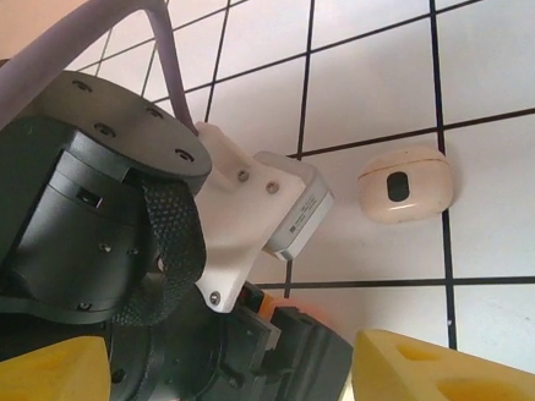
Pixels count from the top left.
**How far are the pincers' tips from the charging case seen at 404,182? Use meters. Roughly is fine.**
0.22 meters

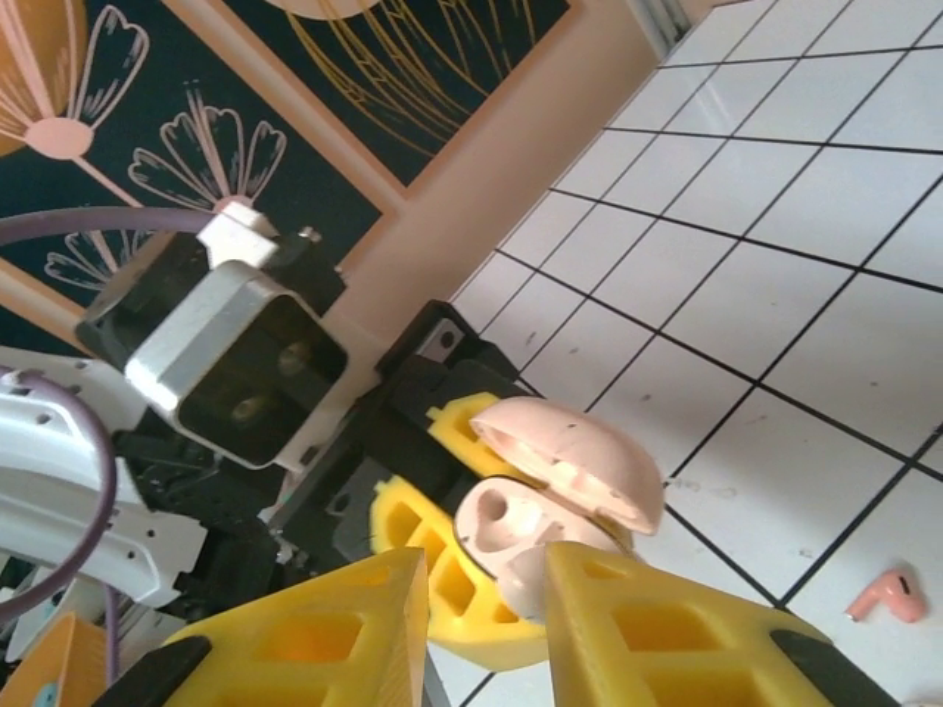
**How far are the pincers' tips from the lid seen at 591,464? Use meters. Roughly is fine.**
0.03 meters

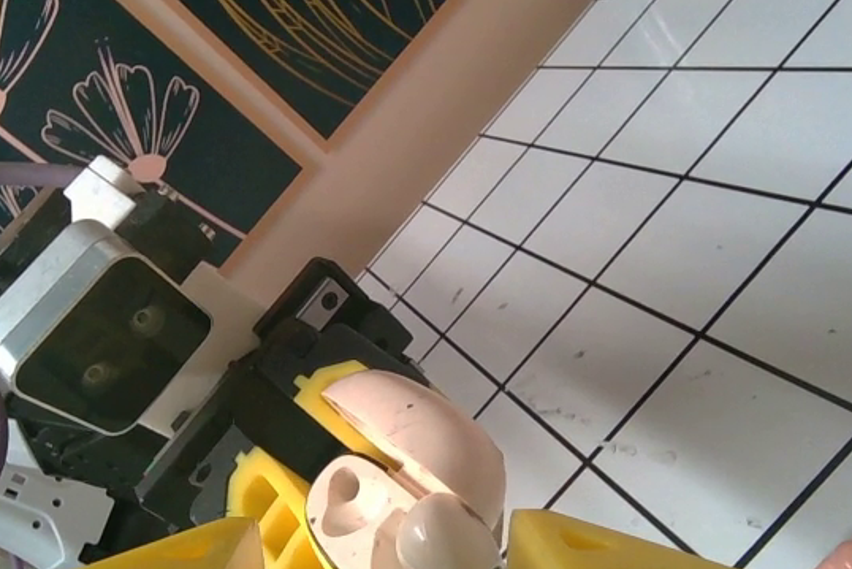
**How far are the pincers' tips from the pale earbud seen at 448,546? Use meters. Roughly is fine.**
0.02 meters

